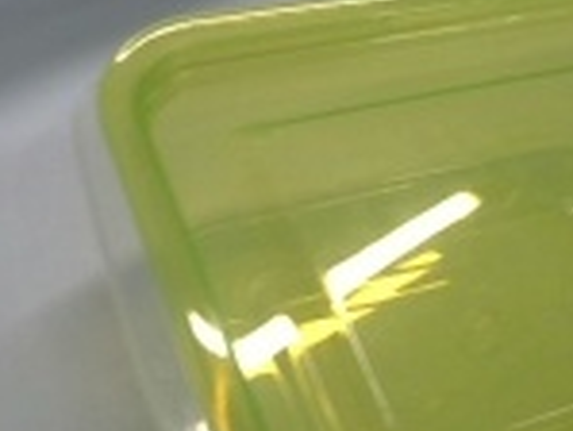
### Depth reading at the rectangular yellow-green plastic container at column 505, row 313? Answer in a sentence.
That's 184 mm.

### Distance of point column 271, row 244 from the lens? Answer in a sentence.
It's 181 mm away.

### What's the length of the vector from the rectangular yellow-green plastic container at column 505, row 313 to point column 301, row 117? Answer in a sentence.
It comes to 65 mm.

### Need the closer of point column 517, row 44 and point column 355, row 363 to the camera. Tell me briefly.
Point column 355, row 363, I think.

